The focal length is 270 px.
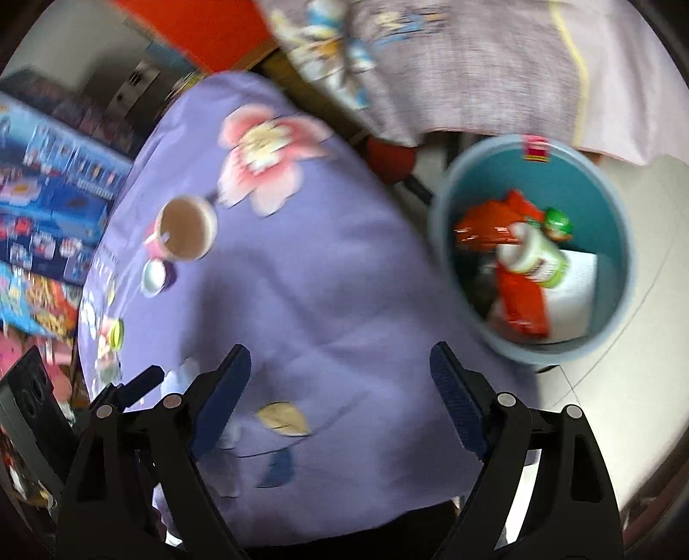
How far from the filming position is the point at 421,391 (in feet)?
0.49

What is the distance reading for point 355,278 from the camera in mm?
182

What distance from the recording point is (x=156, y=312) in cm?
30.2

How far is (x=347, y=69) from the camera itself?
36.3cm

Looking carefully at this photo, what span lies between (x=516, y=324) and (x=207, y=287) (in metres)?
0.32

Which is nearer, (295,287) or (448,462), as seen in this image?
(448,462)

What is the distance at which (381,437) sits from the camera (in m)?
0.15

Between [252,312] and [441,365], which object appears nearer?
[441,365]

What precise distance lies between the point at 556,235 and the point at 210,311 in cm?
44.0

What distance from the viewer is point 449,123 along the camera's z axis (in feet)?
0.78

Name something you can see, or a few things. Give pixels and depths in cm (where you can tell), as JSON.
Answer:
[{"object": "bottle", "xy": [534, 254], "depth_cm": 21.5}, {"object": "teal trash bin", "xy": [612, 207]}]

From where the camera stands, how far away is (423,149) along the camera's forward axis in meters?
0.72

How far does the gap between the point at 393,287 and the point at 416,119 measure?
233mm

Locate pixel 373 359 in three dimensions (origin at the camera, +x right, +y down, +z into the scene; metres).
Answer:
(0.021, 0.053, 0.165)

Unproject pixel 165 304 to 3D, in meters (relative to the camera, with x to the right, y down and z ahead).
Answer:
(-0.234, 0.035, 0.295)

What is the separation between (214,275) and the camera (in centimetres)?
25.3

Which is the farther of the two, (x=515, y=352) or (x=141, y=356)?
(x=141, y=356)

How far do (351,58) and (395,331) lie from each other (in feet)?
1.55
